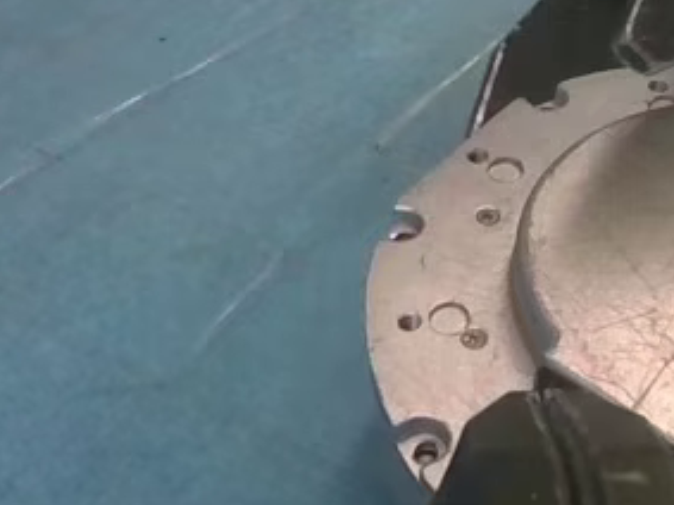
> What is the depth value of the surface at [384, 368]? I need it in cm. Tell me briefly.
From where the picture was taken, the surface at [384, 368] is about 11.2 cm away.
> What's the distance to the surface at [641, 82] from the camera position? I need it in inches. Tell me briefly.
The surface at [641, 82] lies at roughly 5.5 in from the camera.
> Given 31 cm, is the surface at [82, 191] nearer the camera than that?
yep
